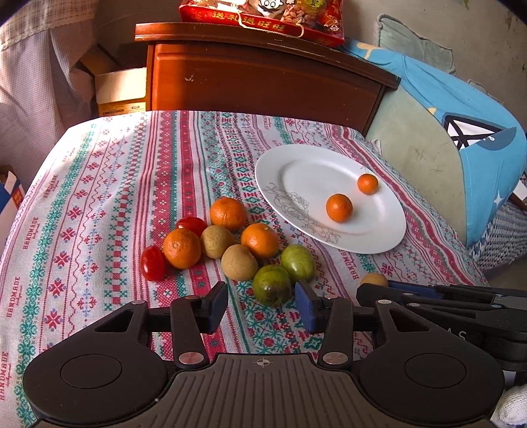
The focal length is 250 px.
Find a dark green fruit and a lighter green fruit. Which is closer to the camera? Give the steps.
Dark green fruit: pixel (271, 284), depth: about 16.7 cm
Lighter green fruit: pixel (298, 262), depth: about 18.8 cm
Depths: 16.7 < 18.8
Closer to the camera: dark green fruit
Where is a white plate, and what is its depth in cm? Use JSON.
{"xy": [296, 164], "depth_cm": 32.1}
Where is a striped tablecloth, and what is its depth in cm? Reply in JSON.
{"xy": [98, 197], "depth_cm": 21.1}
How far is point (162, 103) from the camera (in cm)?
34.5
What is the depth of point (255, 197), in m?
0.27
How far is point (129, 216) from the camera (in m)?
0.21
